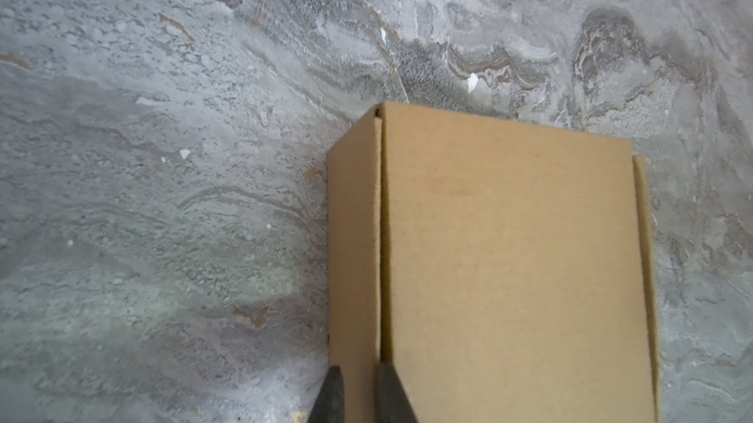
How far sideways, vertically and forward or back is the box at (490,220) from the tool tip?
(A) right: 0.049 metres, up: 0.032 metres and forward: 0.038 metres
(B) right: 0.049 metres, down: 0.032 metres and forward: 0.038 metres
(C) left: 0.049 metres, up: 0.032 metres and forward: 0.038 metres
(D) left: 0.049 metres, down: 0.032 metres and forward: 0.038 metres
A
